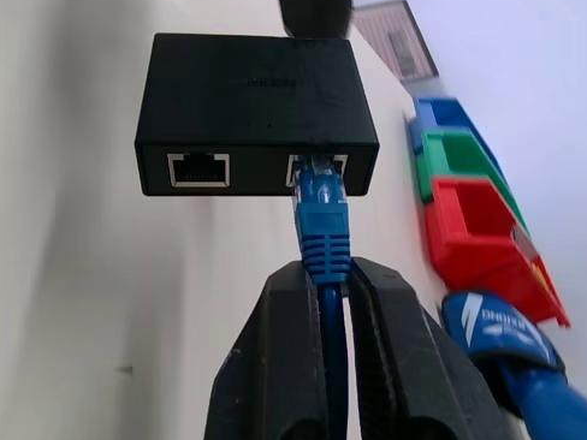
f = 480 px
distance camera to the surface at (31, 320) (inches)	5
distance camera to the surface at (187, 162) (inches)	4
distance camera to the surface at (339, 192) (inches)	4
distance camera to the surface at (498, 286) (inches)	19
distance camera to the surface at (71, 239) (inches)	6
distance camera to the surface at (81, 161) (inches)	7
